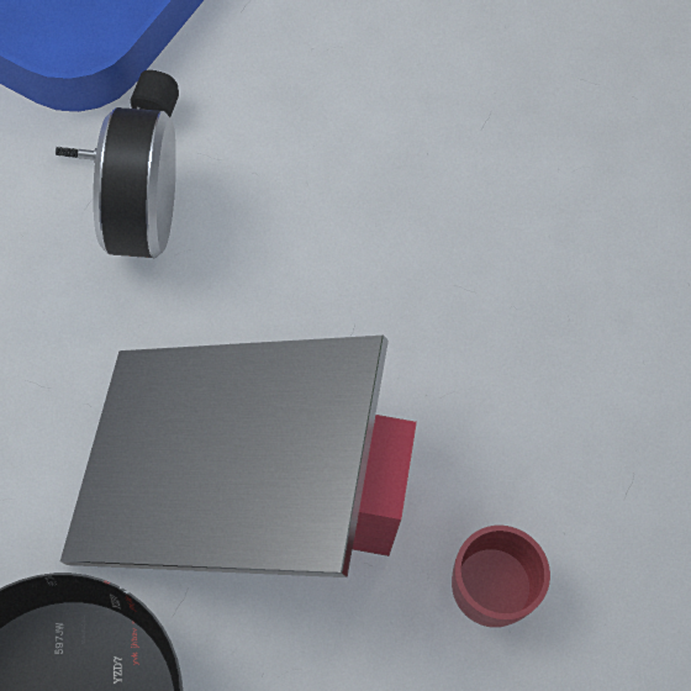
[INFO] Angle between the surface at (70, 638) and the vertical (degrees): 90
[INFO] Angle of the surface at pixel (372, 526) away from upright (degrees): 0
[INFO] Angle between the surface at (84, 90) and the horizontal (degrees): 90
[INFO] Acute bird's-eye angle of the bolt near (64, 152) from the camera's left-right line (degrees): 6
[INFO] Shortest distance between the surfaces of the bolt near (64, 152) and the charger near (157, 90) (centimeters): 2
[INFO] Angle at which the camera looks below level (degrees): 65
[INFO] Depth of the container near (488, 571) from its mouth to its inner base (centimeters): 3
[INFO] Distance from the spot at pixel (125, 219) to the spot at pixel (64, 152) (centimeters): 11
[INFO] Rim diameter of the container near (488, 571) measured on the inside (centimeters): 4
